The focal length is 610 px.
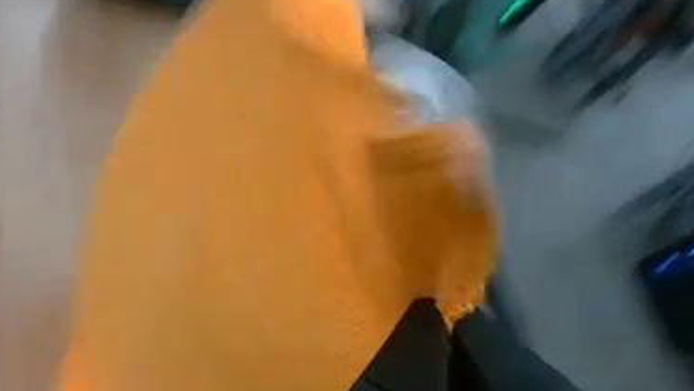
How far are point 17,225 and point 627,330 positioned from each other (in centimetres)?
219.1

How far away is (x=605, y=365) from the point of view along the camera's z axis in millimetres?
1958

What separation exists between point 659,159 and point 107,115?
125.94 inches

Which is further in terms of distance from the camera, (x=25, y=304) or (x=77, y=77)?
(x=77, y=77)

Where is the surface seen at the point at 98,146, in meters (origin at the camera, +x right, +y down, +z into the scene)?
(-0.199, -0.038, 0.507)

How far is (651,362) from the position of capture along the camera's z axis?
2.134 meters

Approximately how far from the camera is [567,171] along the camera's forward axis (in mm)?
2537

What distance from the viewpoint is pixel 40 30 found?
537 mm

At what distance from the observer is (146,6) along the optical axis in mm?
626

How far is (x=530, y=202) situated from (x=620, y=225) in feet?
1.969

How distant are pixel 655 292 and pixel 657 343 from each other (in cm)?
27.1

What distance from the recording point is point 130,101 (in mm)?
549

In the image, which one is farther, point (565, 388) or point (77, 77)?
point (77, 77)

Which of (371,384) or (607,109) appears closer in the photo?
(371,384)

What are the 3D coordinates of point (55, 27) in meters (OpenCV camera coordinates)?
(-0.250, -0.144, 0.549)

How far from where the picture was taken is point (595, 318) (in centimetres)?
207.3

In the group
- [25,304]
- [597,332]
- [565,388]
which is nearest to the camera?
[565,388]

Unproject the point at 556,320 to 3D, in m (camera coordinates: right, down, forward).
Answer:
(0.691, 0.413, 1.931)

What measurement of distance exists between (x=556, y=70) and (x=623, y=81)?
641 mm

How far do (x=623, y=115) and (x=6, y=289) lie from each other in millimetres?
3366

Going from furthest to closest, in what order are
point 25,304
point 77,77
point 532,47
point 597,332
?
point 532,47, point 597,332, point 77,77, point 25,304

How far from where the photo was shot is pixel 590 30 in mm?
3097

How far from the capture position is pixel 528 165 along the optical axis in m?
2.359
